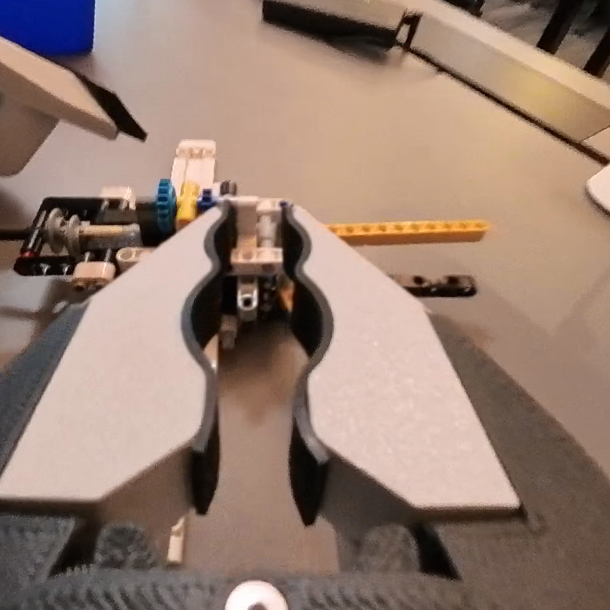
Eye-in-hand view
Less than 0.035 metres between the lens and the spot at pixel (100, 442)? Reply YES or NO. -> NO
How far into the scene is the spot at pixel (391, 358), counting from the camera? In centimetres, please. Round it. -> ~9 centimetres
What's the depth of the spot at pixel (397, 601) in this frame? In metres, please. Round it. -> ~0.06 metres
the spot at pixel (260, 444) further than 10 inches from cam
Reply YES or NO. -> NO
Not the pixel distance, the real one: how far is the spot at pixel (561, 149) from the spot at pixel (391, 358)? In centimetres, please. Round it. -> ~42 centimetres
